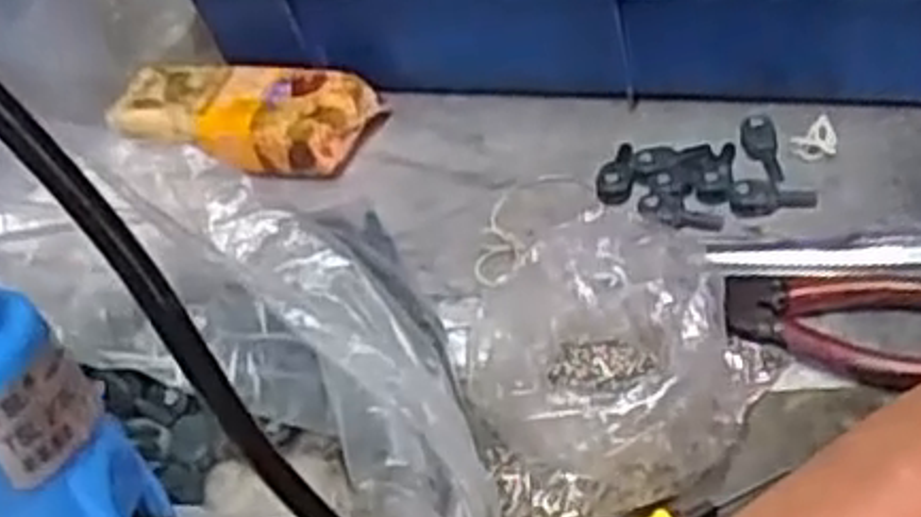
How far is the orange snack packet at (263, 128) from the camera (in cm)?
57.9
